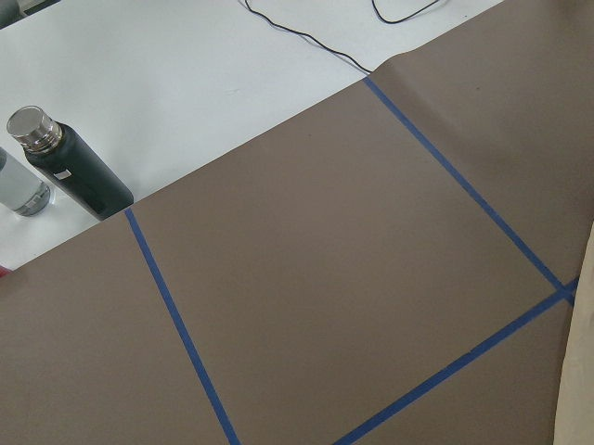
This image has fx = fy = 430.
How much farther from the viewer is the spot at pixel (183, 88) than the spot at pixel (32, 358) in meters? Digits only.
0.304
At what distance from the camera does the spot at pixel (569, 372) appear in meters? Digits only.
0.454
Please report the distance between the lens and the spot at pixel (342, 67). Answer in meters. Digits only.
0.814
